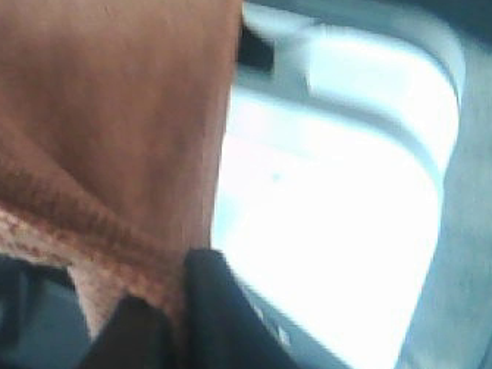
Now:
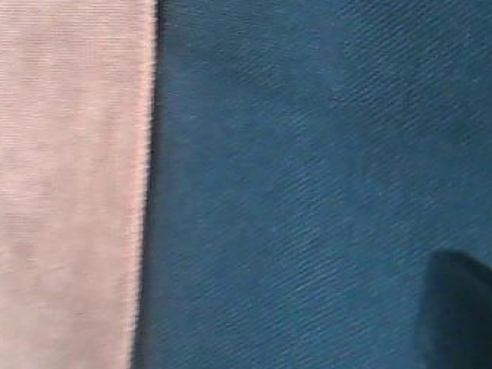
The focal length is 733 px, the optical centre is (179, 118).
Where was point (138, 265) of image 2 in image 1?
out of view
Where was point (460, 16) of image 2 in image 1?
out of view
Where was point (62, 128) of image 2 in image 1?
out of view
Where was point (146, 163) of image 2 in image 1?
out of view
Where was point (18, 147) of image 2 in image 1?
out of view
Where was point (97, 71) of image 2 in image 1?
out of view
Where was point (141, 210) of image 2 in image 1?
out of view
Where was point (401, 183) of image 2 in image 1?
out of view
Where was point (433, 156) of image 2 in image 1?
out of view
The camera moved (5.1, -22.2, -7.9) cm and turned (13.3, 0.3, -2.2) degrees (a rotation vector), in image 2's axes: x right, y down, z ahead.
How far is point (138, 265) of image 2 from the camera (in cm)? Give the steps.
Same point in image 1: out of view, so can't triangulate
Depth ≈ 27.8 cm
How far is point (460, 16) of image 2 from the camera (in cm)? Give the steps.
Same point in image 1: out of view, so can't triangulate
Depth ≈ 22.2 cm
